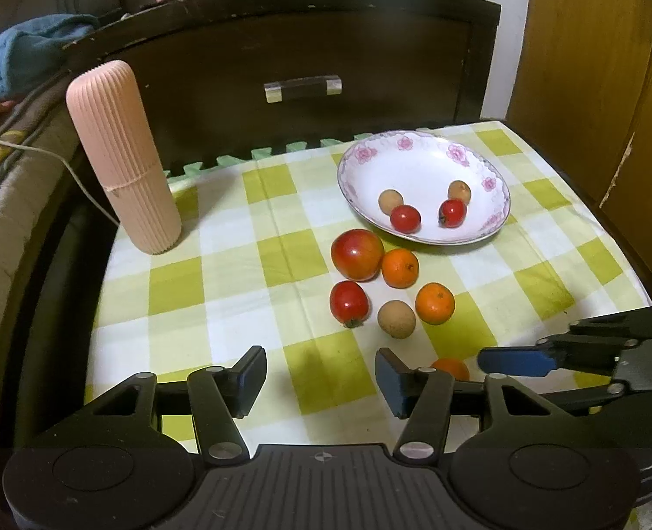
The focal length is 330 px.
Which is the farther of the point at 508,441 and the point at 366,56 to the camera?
the point at 366,56

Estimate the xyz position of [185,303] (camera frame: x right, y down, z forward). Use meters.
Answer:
(-0.123, 0.033, 0.265)

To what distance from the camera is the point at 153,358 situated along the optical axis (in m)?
0.231

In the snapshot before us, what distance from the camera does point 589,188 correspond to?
0.623 metres

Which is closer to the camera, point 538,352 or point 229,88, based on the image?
point 538,352

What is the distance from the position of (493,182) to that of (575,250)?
5.01 inches

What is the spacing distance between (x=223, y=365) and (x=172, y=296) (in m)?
0.086

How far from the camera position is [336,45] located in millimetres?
321

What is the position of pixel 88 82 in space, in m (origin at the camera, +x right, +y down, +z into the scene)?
(-0.170, -0.134, 0.159)

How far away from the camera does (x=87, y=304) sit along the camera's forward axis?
261 mm

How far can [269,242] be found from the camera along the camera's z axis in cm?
30.9

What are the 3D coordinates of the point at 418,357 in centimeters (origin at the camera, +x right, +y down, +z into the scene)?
(7.1, 7.1, 23.6)

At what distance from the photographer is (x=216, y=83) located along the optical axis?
12.74 inches

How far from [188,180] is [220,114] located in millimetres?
91

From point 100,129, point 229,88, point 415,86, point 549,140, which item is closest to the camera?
point 100,129

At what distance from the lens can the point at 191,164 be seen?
393 millimetres

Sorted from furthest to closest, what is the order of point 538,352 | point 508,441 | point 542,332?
point 542,332 → point 538,352 → point 508,441

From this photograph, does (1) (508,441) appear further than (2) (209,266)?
No

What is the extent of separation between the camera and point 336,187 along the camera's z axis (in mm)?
357

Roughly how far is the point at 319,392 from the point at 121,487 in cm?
18.9

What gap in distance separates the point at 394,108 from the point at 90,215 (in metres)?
0.416

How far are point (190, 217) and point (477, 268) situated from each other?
0.302 metres

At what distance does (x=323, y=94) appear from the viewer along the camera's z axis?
35.4 centimetres
